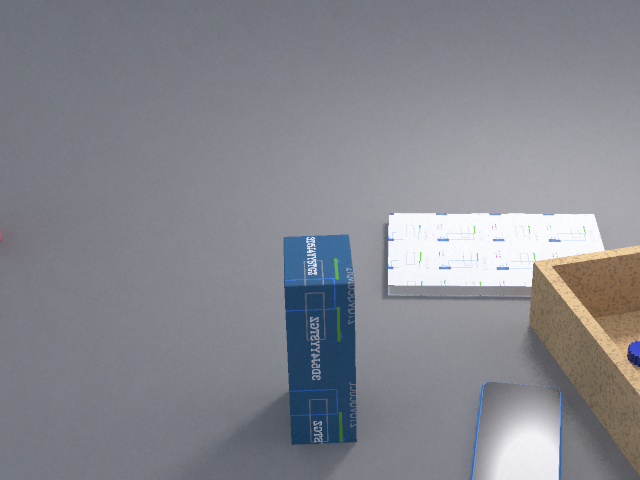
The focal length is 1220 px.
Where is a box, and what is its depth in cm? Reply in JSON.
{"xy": [320, 338], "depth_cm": 105.5}
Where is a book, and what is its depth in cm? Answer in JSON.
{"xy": [480, 251], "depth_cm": 138.1}
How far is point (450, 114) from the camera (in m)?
1.752
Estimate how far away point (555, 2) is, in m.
2.169
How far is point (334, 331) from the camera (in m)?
1.052
